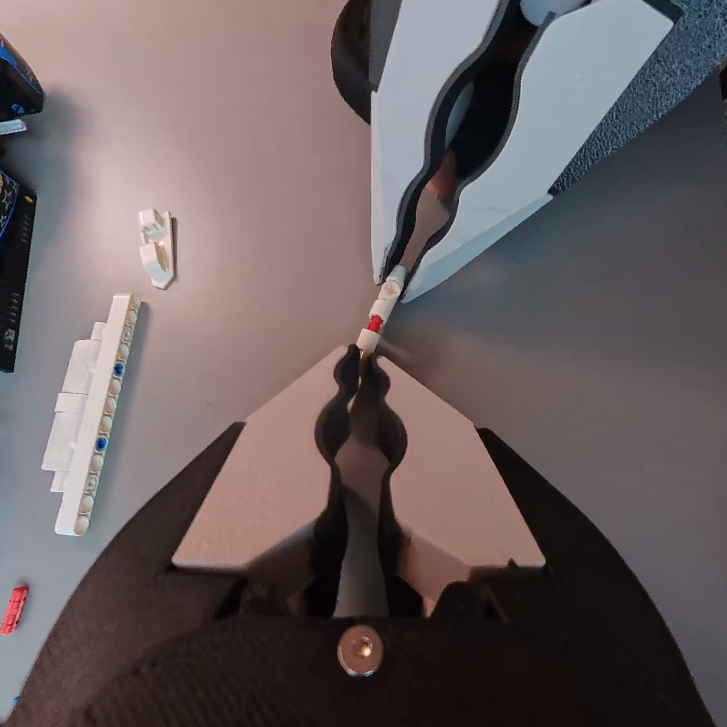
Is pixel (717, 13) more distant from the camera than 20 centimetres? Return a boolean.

false

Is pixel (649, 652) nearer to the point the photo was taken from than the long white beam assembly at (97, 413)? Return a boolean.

true

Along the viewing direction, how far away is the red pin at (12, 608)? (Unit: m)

0.140 metres

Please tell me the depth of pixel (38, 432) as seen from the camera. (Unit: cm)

16.6 centimetres

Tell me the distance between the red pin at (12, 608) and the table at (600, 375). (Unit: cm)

24.1 centimetres

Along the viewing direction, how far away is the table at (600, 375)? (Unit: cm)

14.8 centimetres

